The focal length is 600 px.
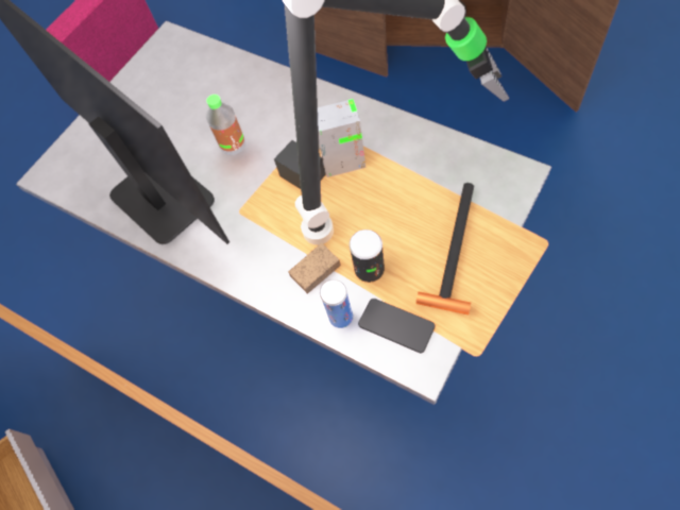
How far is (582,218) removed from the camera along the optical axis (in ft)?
6.538

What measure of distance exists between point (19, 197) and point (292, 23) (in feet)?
6.053

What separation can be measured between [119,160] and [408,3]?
2.206ft

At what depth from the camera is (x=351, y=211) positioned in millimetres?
1359

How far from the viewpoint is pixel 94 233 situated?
7.149 ft

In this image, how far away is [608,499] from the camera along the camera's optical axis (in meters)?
1.603

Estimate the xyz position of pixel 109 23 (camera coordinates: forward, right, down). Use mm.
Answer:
(2379, -899, -905)

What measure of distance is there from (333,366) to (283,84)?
853 millimetres

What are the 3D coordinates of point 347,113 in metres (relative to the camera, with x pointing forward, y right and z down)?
(1.269, 0.018, -0.301)

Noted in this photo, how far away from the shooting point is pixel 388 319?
1.224 metres

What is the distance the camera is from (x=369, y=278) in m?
1.253

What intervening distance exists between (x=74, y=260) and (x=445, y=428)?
1.389m

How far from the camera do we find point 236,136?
1.423 m

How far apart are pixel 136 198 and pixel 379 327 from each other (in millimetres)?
662

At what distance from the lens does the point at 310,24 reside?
2.764 ft

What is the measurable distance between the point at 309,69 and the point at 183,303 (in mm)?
1283

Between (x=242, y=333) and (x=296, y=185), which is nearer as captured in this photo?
(x=296, y=185)

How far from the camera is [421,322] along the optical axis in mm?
1213

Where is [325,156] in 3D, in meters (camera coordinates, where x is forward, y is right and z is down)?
(1.336, -0.031, -0.220)
